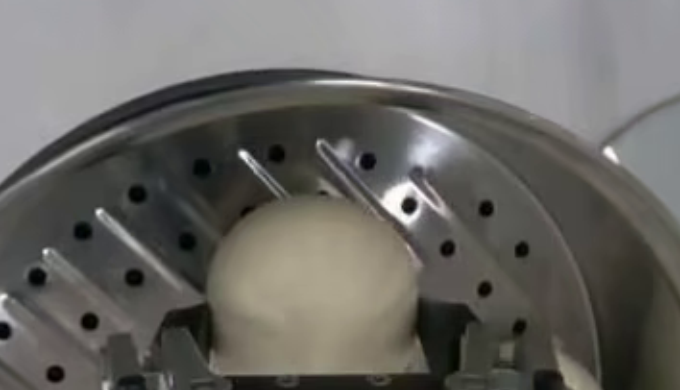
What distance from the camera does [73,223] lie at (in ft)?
0.71

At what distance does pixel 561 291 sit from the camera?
27.9 centimetres

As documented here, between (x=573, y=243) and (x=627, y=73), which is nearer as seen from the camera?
(x=573, y=243)

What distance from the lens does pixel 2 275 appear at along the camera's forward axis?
21.2 centimetres

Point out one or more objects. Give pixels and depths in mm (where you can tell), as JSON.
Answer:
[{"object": "baozi", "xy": [310, 277]}, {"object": "tray", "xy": [93, 306], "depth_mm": 225}]

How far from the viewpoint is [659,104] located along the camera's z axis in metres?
0.46

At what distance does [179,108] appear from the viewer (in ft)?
0.51

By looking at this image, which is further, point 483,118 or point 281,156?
point 281,156

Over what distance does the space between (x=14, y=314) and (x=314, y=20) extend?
24.4 cm

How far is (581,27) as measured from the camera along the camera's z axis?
435 millimetres

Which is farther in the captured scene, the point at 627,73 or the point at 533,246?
the point at 627,73

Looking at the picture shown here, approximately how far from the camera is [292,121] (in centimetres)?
23.4

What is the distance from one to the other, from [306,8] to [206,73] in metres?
0.07

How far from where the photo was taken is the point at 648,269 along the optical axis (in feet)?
0.77

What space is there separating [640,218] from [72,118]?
292 mm

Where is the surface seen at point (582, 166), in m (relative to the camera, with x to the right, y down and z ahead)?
(0.069, -0.008, 0.187)

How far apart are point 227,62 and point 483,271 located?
0.20 meters

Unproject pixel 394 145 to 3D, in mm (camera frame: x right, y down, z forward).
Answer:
(20, -19, 247)
